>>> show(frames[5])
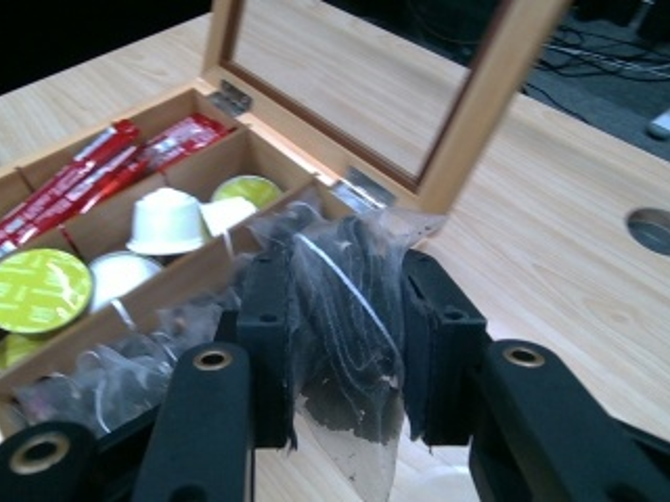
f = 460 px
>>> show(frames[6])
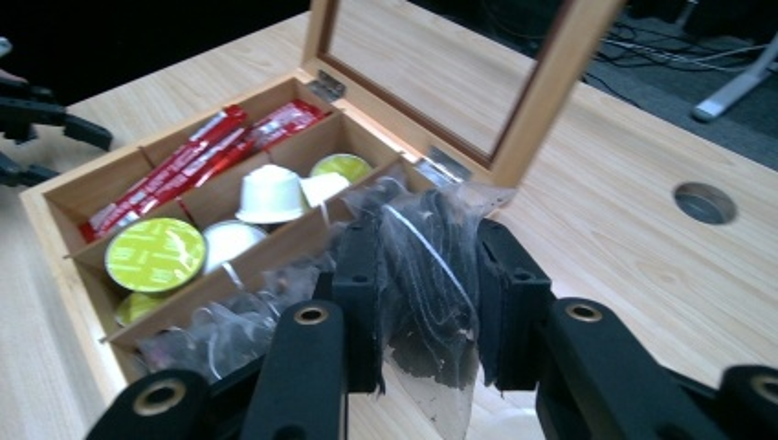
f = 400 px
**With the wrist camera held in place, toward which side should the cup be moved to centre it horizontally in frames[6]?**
right

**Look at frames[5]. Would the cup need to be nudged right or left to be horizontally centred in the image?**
right

